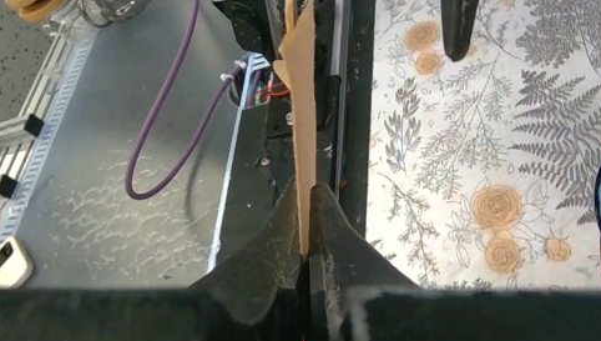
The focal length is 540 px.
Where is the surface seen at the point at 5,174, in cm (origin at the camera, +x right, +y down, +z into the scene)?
(-42.2, 0.5, 78.0)

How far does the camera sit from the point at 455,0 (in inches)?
6.76

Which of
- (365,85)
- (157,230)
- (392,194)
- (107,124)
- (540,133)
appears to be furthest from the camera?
(107,124)

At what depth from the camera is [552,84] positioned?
467mm

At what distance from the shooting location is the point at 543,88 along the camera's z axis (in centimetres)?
47.0

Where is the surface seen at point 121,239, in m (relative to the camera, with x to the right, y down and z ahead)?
(-0.205, 0.078, 0.631)

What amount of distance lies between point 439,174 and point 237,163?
0.743 ft

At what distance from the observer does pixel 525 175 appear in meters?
0.441

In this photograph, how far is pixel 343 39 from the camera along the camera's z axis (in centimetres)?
61.3

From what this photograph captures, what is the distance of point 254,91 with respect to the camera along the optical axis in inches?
25.43

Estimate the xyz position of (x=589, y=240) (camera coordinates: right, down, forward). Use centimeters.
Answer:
(21.3, 5.1, 39.6)

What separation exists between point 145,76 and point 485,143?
1.655 ft

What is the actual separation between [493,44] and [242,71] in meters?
0.307

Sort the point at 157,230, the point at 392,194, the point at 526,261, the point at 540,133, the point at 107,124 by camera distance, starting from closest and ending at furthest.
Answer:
the point at 526,261 → the point at 540,133 → the point at 392,194 → the point at 157,230 → the point at 107,124

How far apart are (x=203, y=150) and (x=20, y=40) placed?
82.19 inches

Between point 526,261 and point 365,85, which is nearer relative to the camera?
point 526,261

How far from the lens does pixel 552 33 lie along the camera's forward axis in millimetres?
492

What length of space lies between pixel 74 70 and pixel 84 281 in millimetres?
407

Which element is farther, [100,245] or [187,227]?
[100,245]

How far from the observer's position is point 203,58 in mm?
732

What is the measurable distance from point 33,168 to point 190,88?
27.7cm

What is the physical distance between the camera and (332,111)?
0.566m

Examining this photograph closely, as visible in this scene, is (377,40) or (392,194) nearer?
(392,194)
